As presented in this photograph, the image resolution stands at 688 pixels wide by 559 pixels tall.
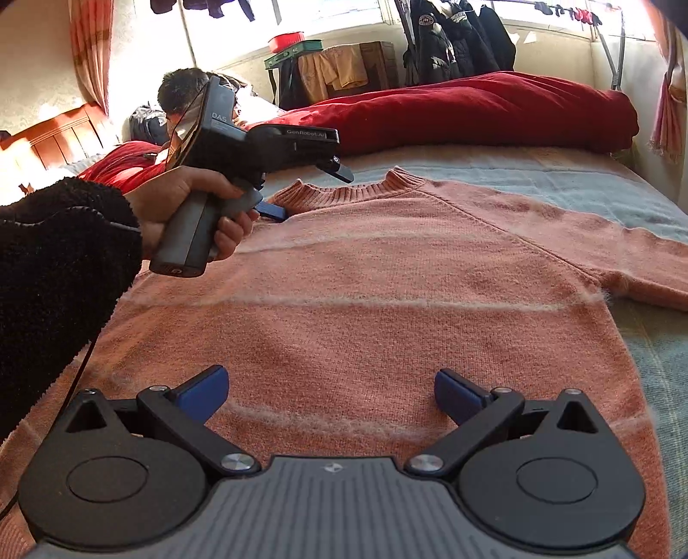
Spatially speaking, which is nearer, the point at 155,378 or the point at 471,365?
the point at 471,365

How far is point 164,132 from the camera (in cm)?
162.3

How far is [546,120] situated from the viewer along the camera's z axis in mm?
467

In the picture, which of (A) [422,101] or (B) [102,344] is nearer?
(B) [102,344]

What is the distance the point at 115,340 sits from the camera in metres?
0.25

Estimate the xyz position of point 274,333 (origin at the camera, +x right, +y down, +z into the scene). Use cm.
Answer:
(-3.9, 2.5, 20.3)

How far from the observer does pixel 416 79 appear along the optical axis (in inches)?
58.45

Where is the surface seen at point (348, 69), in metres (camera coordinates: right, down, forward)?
(0.074, -1.202, 1.396)

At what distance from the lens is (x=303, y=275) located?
0.839 feet

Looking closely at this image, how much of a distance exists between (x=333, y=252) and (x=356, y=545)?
0.815 feet

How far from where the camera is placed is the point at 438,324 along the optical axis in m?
0.18

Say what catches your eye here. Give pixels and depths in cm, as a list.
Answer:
- salmon-pink knitted sweater [366, 275]: 23.6 cm
- black fleece sleeve [65, 275]: 13.7 cm

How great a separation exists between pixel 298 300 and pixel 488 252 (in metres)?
0.15

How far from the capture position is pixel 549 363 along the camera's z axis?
144 mm

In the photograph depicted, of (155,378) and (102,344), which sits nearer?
(155,378)

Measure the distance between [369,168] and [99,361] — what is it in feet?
1.56

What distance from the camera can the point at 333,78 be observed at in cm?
145.0

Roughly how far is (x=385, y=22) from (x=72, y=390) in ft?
8.38
